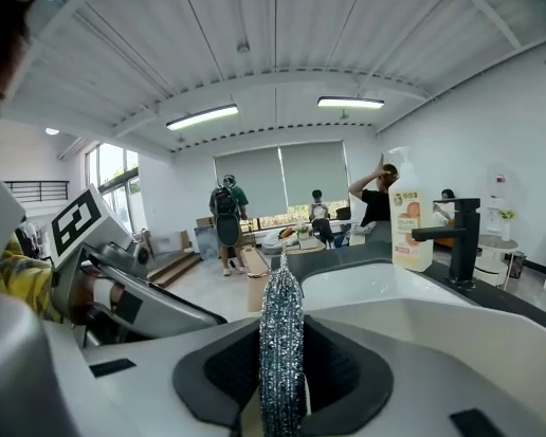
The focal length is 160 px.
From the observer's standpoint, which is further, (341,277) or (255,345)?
(341,277)

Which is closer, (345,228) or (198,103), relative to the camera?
(198,103)

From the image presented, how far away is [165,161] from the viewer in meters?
3.538

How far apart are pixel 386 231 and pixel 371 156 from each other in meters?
3.287

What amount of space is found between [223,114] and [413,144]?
138.93 inches

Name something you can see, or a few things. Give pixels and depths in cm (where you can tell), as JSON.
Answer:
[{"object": "scrubber", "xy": [280, 360], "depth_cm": 6.3}, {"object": "soap bottle", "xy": [406, 228], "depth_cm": 30.5}, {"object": "black faucet", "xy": [460, 236]}]

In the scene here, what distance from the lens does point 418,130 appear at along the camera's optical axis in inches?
87.38

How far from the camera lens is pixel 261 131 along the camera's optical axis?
3.630m

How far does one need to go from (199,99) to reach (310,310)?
3.023 metres

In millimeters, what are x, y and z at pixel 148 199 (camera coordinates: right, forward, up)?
(-3100, 3514, 538)

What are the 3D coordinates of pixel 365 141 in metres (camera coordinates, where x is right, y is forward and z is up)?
(2.287, 3.516, 2.019)

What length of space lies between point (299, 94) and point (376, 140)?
2447mm

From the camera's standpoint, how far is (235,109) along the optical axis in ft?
7.083

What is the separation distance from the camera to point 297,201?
12.419ft

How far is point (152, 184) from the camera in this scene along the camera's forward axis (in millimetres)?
3539

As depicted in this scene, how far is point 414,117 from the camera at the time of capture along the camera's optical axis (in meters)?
2.239

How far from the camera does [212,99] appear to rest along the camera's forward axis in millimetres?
2204

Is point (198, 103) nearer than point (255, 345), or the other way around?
point (255, 345)
